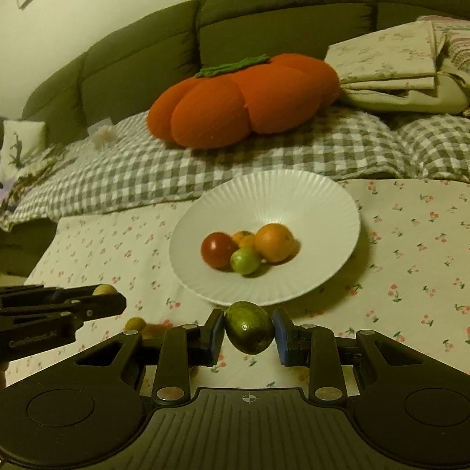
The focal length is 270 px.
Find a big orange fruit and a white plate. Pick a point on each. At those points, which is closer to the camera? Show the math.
Big orange fruit: pixel (274, 242), depth ≈ 27.2 cm
White plate: pixel (317, 209), depth ≈ 31.1 cm
Compare the depths: 27.2 < 31.1
Closer: big orange fruit
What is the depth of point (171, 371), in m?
0.067
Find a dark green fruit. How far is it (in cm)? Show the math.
Position in the image: (248, 324)
Opposite edges: (228, 337), (269, 316)
Span in the image = √((269 − 228)² + (337 − 316)²) = 46 px
Actual span ≈ 2.3 cm
Distance from the camera = focal length × actual span / span in the image = 270 × 2.3 / 46 = 13.5 cm
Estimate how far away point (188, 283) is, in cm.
25.7
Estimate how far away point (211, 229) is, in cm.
33.7
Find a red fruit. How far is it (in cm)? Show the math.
Position in the image: (218, 245)
Opposite edges: (209, 265), (226, 234)
Span in the image = √((226 − 209)² + (265 − 234)²) = 35 px
Actual span ≈ 3.7 cm
Distance from the camera = focal length × actual span / span in the image = 270 × 3.7 / 35 = 28.5 cm
